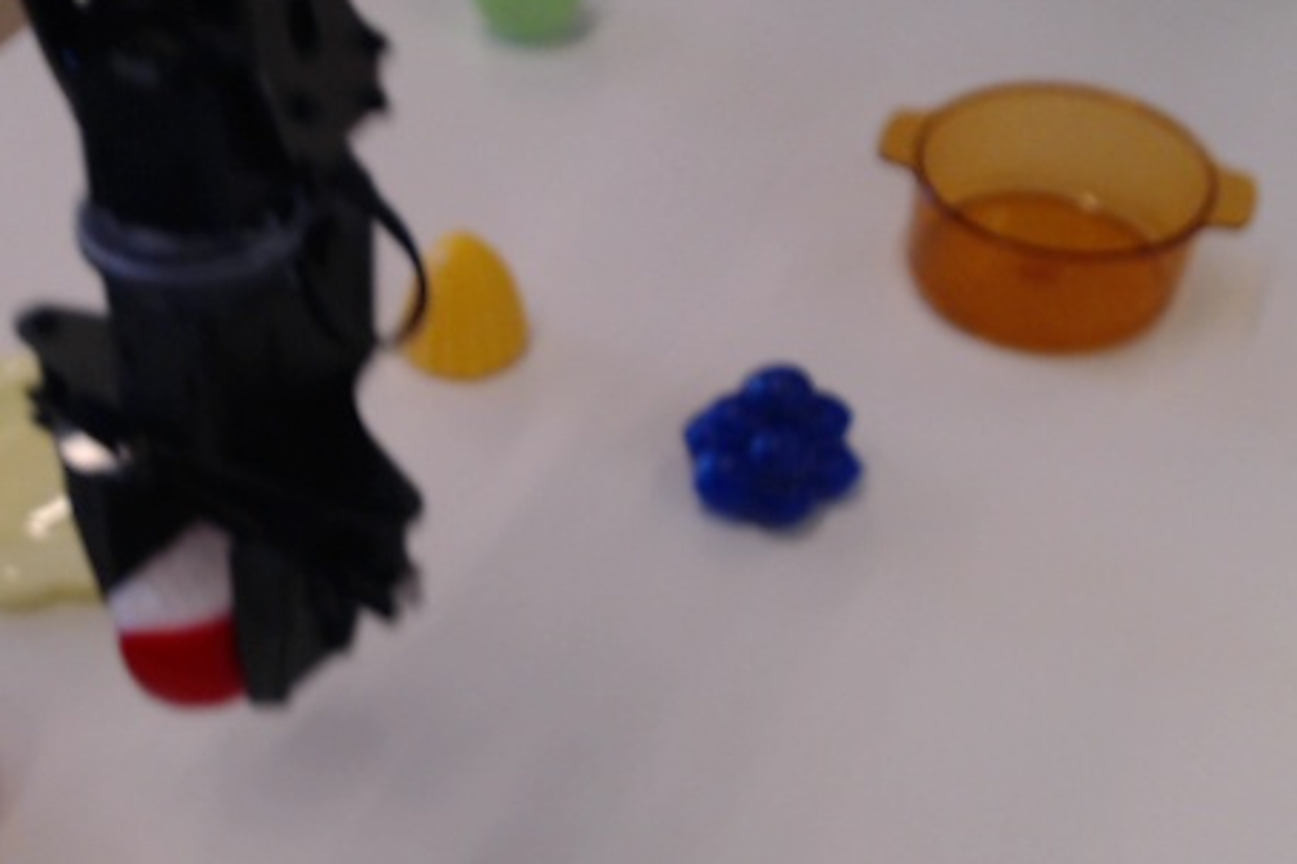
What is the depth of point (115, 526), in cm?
36.6
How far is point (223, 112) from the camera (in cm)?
28.2
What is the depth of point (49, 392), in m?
0.37
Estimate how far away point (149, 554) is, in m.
0.38
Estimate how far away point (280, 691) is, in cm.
35.9
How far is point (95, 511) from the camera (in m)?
0.36
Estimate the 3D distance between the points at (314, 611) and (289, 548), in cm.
1.9
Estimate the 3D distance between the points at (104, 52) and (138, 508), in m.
0.12
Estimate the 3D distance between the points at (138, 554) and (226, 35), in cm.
13.0
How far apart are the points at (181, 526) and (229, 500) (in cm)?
4.2
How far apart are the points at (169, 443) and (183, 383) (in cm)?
1.5
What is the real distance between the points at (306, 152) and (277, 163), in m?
0.006
